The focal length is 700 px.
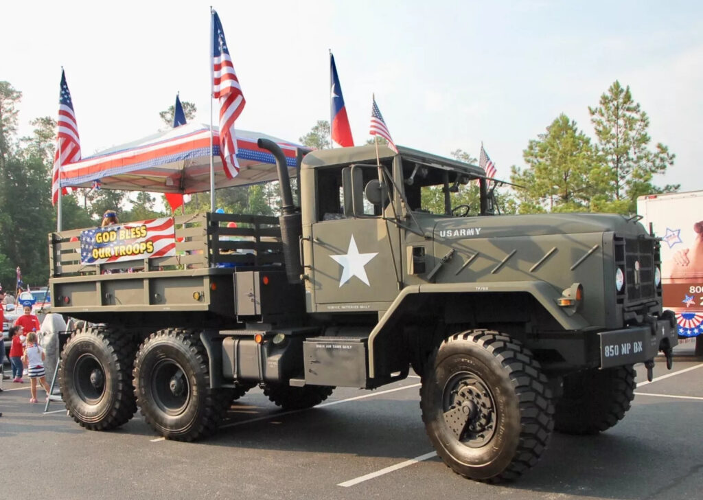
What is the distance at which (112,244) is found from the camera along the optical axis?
8.11 m

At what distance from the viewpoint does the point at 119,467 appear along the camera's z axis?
6.32 meters

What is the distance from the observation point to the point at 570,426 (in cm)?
694

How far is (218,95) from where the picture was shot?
9.61 m

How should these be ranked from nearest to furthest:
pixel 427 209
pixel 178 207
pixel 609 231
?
pixel 609 231, pixel 427 209, pixel 178 207

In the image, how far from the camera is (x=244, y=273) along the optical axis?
710 cm

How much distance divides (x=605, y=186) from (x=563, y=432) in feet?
77.5

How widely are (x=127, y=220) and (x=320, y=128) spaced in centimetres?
2371

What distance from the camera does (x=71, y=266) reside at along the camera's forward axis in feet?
28.1

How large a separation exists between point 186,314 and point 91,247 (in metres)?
1.51

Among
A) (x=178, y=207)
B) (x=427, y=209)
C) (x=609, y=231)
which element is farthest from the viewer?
(x=178, y=207)

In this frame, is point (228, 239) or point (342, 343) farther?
point (228, 239)

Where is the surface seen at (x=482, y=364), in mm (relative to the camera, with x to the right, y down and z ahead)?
(1023, 889, 5426)

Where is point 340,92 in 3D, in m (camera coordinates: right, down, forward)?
(-0.18, -2.45, 10.84)

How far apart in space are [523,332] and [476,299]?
48 centimetres

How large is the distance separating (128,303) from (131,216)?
52.7 metres

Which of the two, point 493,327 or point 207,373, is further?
point 207,373

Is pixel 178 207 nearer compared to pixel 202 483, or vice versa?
pixel 202 483

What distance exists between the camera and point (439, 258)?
6.03 meters

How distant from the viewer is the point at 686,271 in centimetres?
1262

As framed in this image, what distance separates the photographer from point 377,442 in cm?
699

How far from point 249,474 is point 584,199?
26832 mm

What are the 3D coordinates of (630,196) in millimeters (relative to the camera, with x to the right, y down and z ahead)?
(12146, -2346, 30359)
